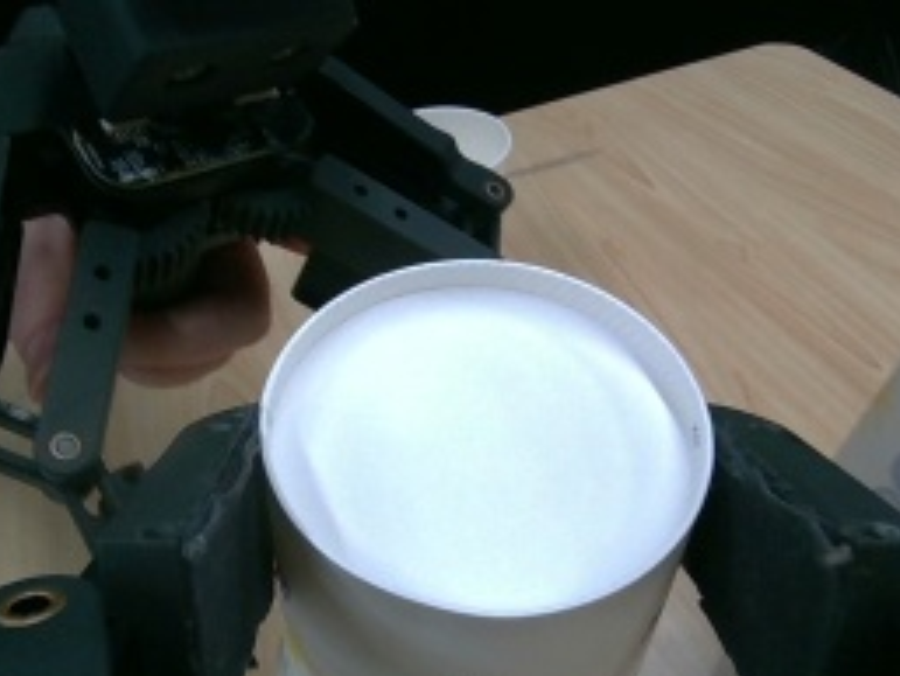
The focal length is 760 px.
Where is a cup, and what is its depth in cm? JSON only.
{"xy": [485, 422], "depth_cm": 9.0}
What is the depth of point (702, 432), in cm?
8.6
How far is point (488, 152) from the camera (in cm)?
37.2
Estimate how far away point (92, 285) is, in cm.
13.8
